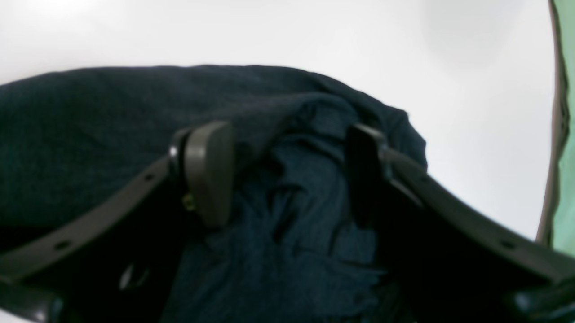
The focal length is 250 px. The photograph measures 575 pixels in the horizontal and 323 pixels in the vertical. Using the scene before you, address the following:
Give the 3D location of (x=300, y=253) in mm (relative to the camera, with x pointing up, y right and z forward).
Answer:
(-47, 6, 125)

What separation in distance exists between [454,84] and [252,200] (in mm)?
165

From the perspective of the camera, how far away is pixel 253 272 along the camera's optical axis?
0.117 m

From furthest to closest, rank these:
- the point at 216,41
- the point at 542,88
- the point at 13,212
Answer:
the point at 542,88 > the point at 216,41 > the point at 13,212

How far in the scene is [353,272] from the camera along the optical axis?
0.128 metres

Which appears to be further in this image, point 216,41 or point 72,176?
point 216,41

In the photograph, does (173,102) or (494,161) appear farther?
(494,161)

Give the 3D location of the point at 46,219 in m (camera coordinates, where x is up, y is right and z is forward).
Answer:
(-0.023, -0.098, 0.098)

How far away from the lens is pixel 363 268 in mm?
130

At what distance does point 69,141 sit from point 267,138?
85 millimetres

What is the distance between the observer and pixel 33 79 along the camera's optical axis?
4.18 inches

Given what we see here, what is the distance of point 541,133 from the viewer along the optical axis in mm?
195

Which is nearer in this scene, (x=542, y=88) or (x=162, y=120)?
(x=162, y=120)

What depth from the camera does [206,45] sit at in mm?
138

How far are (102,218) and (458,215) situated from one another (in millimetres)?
88

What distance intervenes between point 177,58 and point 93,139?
60 mm

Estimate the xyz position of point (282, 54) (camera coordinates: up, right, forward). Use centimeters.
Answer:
(6.5, -0.4, 14.8)

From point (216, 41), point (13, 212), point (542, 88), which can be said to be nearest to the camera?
point (13, 212)

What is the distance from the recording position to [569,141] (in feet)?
0.659

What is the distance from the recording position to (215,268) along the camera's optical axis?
113mm

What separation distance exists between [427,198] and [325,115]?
75 millimetres

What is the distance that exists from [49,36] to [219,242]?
13.4cm

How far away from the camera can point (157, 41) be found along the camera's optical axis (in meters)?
0.133
